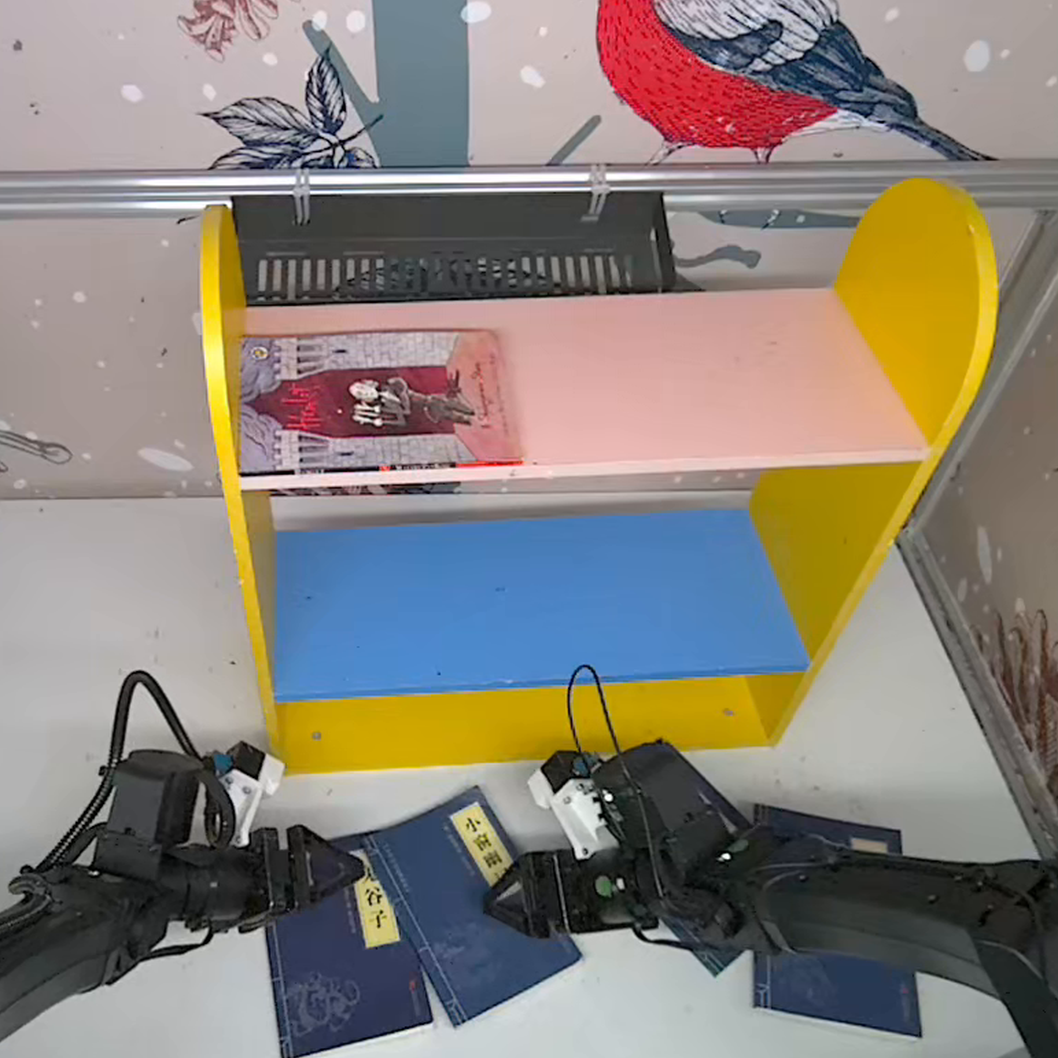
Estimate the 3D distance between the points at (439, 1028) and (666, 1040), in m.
0.189
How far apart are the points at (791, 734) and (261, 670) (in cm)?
53.9
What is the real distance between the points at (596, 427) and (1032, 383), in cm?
65.5
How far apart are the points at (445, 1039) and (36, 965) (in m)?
0.408
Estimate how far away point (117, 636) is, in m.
1.105
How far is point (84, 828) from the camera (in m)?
0.720
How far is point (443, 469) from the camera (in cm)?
68.5
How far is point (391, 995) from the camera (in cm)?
84.2
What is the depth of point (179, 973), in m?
0.871
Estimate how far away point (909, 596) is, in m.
1.144
